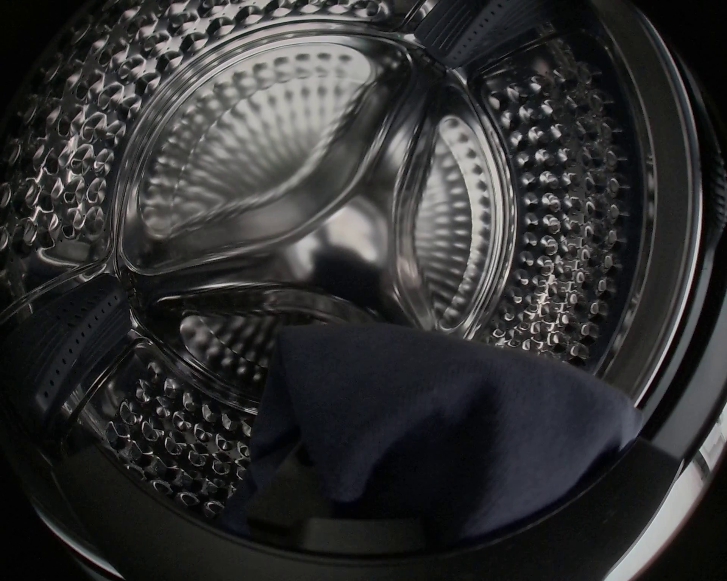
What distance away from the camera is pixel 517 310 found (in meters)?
0.232

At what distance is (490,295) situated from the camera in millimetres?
269

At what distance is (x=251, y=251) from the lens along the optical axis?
0.152 metres

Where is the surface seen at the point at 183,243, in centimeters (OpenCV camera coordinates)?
(-17.1, -4.4, 14.3)

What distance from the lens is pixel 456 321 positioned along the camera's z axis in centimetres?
28.4

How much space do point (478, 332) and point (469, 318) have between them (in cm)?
2.6

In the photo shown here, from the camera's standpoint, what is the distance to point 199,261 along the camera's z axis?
15.2 cm

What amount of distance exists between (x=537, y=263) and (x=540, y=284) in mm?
29

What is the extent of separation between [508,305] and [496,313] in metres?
0.022

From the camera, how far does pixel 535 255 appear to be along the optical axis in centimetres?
21.0

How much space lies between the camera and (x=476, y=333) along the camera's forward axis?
28.1 cm

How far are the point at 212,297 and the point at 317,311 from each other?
11.0 cm

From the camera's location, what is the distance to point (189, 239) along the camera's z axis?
143 millimetres

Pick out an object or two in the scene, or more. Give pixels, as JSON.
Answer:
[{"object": "drum", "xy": [304, 190]}]

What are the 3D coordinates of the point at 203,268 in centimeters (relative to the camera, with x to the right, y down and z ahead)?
(-15.2, -2.1, 15.5)
